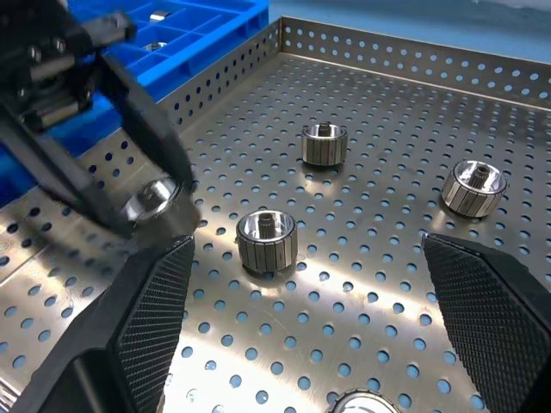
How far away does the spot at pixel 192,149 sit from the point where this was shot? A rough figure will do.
12 inches
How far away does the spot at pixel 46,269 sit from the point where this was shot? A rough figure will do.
9 inches
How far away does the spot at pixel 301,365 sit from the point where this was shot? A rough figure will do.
7 inches
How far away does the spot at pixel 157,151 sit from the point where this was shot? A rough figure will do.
8 inches
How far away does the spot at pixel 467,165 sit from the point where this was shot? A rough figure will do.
10 inches
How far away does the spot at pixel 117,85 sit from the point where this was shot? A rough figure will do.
7 inches
